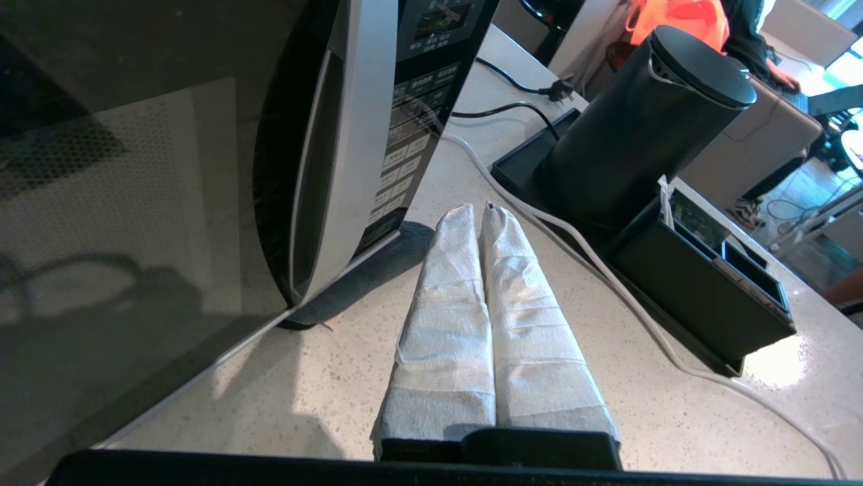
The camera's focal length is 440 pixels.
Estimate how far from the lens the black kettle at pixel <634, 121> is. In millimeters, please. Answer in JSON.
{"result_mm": 422}

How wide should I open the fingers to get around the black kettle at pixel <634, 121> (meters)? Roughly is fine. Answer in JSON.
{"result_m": 0.11}

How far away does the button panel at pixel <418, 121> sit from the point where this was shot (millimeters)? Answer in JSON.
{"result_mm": 259}

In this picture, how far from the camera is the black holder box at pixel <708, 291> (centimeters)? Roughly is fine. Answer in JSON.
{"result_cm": 44}

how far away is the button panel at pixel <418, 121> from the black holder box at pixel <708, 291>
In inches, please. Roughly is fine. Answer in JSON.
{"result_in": 14}

